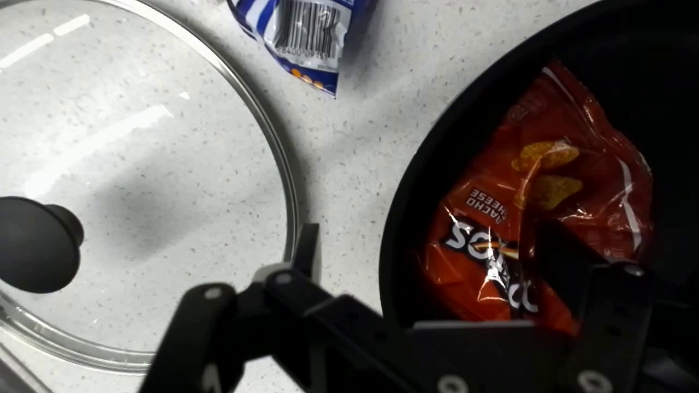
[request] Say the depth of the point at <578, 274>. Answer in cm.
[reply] Depth: 12.4 centimeters.
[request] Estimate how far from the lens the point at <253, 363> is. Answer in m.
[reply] Roughly 0.320 meters from the viewpoint.
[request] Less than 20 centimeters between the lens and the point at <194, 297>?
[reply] Yes
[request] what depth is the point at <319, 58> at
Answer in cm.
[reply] The camera is 18.9 centimeters from the point at <319, 58>.
